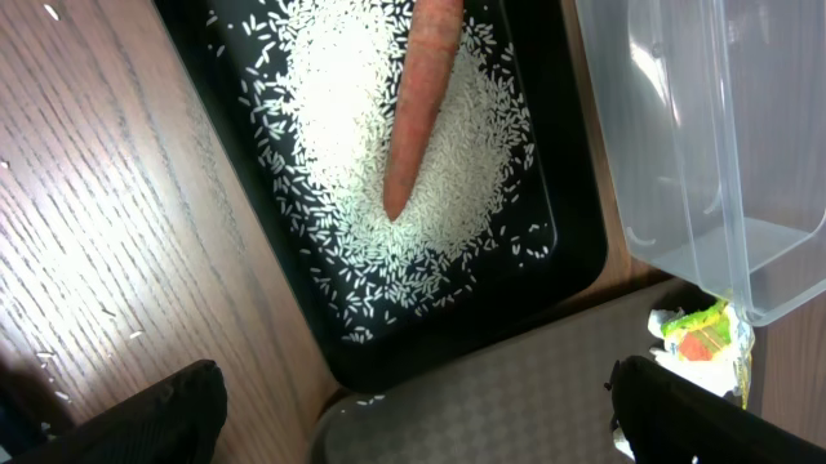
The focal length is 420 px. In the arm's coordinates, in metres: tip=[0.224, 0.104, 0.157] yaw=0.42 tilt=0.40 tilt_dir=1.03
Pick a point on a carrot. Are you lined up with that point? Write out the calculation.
Carrot: at (434, 36)
Spot straight below the gripper: (323, 227)
Offset right in the image ≈ 0.055 m
Offset up in the image ≈ 0.104 m
Image right, in the arm's axes = (cos(yaw), sin(yaw)) = (cos(0.42), sin(0.42)) = (0.913, 0.408)
Image up, in the arm's axes = (-sin(yaw), cos(yaw)) = (-0.408, 0.913)
Move = offset right × image right + offset up × image up = 0.055 × (0.913, 0.408) + 0.104 × (-0.408, 0.913) = (0.008, 0.117) m
Goal = tip + move = (0.224, 0.104) + (0.008, 0.117) = (0.232, 0.221) m
Distance to move = √(0.008² + 0.117²) = 0.117 m
Lined up (within 0.02 m)? 0.117 ≥ 0.02, so no
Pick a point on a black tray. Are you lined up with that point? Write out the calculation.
Black tray: at (497, 311)
Spot straight below the gripper: (323, 227)
Offset right in the image ≈ 0.112 m
Offset up in the image ≈ -0.063 m
Image right, in the arm's axes = (cos(yaw), sin(yaw)) = (cos(0.42), sin(0.42)) = (0.913, 0.408)
Image up, in the arm's axes = (-sin(yaw), cos(yaw)) = (-0.408, 0.913)
Move = offset right × image right + offset up × image up = 0.112 × (0.913, 0.408) + (-0.063) × (-0.408, 0.913) = (0.128, -0.012) m
Goal = tip + move = (0.224, 0.104) + (0.128, -0.012) = (0.352, 0.092) m
Distance to move = √(0.128² + (-0.012)²) = 0.129 m
Lined up (within 0.02 m)? 0.129 ≥ 0.02, so no
